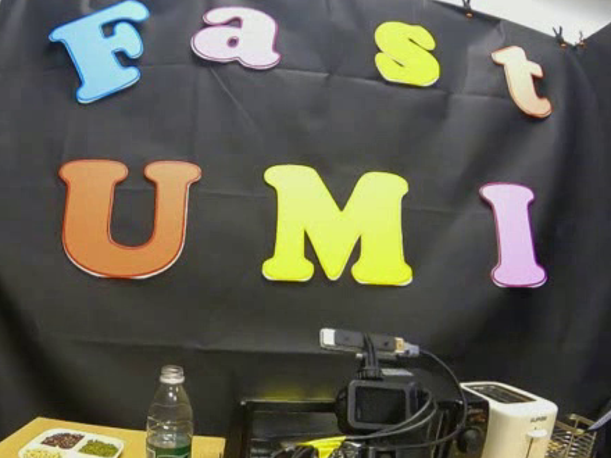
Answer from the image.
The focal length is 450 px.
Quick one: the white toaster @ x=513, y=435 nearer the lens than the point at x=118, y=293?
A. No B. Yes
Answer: B
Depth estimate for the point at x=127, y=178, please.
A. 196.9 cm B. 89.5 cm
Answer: B
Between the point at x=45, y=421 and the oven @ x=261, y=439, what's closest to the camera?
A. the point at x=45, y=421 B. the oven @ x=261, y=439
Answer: B
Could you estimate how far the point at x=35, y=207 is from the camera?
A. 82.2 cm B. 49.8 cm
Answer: A
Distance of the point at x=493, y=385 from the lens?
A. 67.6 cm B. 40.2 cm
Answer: A
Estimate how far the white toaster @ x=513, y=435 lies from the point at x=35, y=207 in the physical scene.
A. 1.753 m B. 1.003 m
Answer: B
